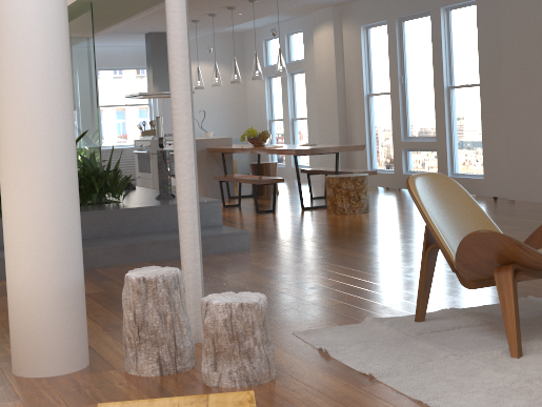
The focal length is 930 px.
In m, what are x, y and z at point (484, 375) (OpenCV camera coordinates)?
(0.82, 0.66, 3.60)

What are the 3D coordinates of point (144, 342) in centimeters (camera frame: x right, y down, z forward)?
(-52, 57, 392)

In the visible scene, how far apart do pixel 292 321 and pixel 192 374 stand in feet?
3.31

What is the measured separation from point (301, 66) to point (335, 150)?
5.31 m

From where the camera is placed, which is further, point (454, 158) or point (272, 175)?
point (272, 175)

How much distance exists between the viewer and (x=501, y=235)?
12.4 feet

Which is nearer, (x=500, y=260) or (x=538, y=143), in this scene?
(x=500, y=260)

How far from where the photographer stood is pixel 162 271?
3956 mm

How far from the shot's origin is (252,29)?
16936 millimetres

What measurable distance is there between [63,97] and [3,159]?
361 millimetres

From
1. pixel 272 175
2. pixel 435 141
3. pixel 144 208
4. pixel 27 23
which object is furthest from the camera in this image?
pixel 272 175

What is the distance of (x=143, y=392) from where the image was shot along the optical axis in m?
3.68

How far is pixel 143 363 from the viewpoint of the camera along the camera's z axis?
392cm

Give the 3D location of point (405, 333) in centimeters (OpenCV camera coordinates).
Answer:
(62, 60, 432)

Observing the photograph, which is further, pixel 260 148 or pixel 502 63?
pixel 260 148

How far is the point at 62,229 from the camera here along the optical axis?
399 centimetres

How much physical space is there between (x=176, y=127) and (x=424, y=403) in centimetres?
178

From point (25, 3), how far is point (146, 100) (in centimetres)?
1381

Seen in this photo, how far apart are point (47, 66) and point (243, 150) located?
25.4ft

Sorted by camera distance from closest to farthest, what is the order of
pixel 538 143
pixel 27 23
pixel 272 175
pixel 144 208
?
pixel 27 23 → pixel 144 208 → pixel 538 143 → pixel 272 175

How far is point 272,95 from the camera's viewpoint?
16.8m

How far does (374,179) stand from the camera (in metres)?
13.5

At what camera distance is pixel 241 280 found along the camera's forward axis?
6129mm
